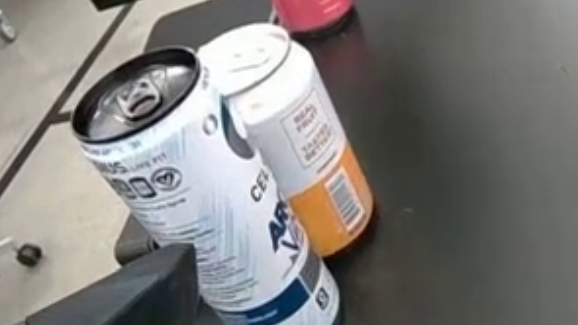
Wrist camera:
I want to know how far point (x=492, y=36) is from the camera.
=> 46.1 cm.
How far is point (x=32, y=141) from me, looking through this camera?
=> Approximately 272.4 cm.
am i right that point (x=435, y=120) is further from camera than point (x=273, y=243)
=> Yes.
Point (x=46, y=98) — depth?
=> The camera is 303.0 cm from point (x=46, y=98).
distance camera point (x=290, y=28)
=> Its depth is about 56.0 cm.
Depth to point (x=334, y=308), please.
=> It's about 32.9 cm away.
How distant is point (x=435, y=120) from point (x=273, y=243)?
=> Estimated: 18.3 cm.
